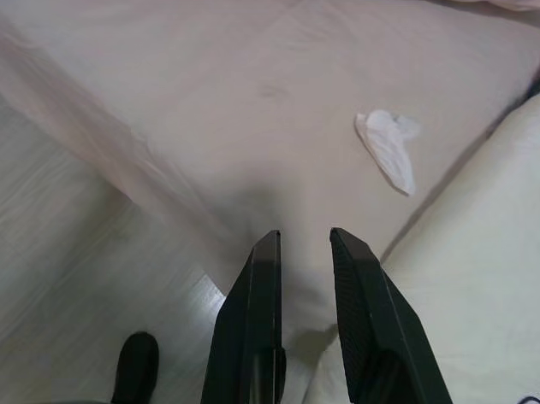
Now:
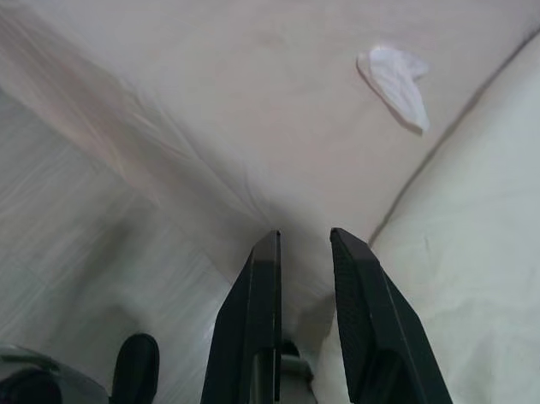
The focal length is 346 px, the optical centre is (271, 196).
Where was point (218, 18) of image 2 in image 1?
[225, 69]
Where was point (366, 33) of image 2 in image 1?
[365, 91]
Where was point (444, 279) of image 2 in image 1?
hidden
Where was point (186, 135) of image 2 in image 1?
[194, 188]
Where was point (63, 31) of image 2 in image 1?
[77, 76]
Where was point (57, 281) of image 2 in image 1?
[62, 281]
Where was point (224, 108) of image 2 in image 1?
[229, 163]
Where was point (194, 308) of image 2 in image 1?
[191, 310]
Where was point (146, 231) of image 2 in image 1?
[147, 236]
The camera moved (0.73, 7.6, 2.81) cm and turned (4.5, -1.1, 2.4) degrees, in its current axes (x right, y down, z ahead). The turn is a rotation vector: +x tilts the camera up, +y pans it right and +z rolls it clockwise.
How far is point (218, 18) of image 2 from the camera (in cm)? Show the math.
Match in image 1: (225, 69)
Lens distortion: small
Without the rotation = (225, 69) rotated by (-4.5, 1.1, -2.4) degrees = (228, 101)
Parallax in y = 101 - 18 = 83 px
Pixels from centre = 101 - 196 = -95 px
Depth = (focal length * move down - pixels from centre * move ahead) / parallax = (346 * 7.6 - (-95) * 2.81) / 83 = (2629.6 - (-266.95)) / 83 = 2896.55 / 83 = 34.9 cm
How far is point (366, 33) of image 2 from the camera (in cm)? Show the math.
Match in image 1: (365, 91)
Lens distortion: small
Without the rotation = (365, 91) rotated by (-4.5, 1.1, -2.4) degrees = (366, 116)
Parallax in y = 116 - 33 = 83 px
Pixels from centre = 116 - 196 = -80 px
Depth = (focal length * move down - pixels from centre * move ahead) / parallax = (346 * 7.6 - (-80) * 2.81) / 83 = (2629.6 - (-224.8)) / 83 = 2854.4 / 83 = 34.4 cm
